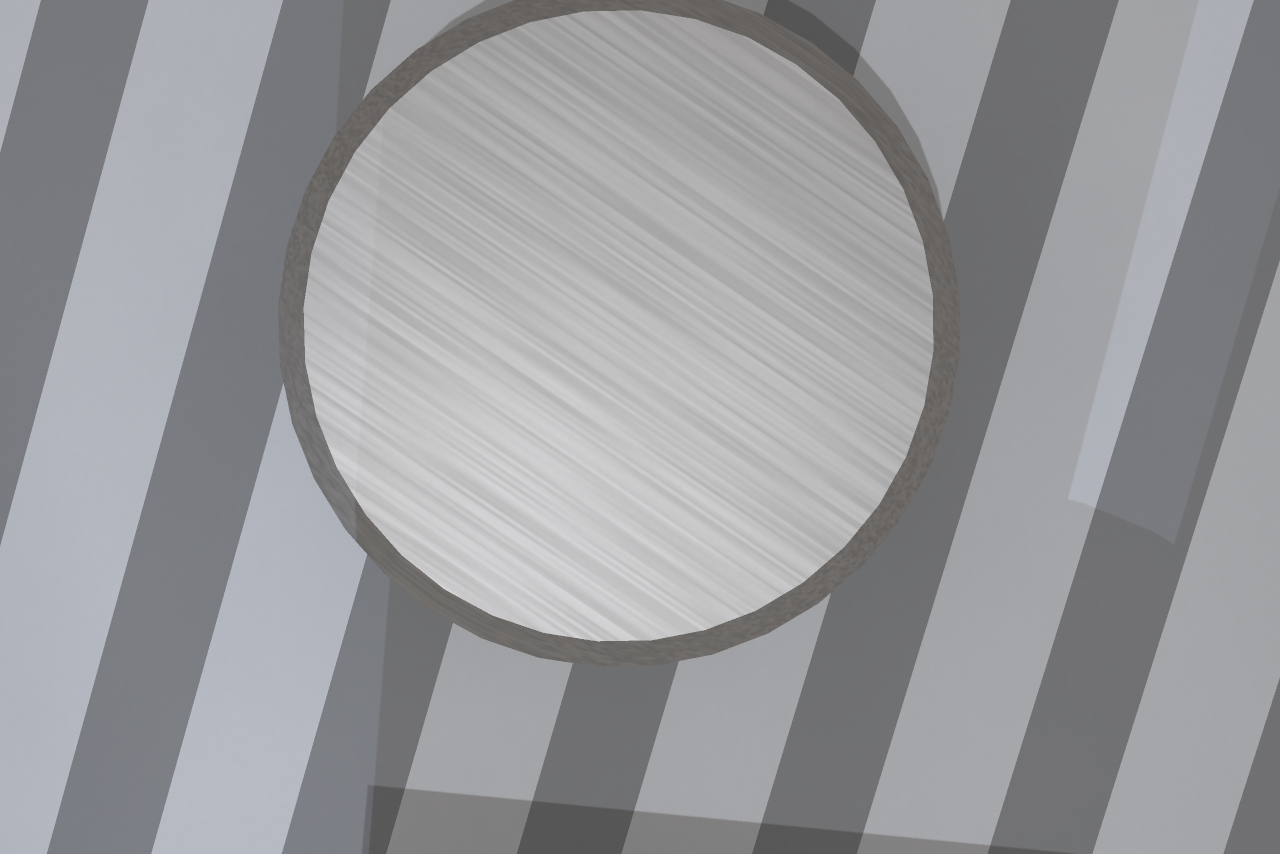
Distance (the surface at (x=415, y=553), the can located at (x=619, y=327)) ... 0.04 meters
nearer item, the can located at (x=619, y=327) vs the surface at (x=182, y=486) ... the can located at (x=619, y=327)
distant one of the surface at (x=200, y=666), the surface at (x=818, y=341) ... the surface at (x=200, y=666)
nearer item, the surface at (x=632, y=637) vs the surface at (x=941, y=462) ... the surface at (x=632, y=637)
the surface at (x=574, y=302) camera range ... 0.20 meters
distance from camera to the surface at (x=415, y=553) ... 0.20 meters
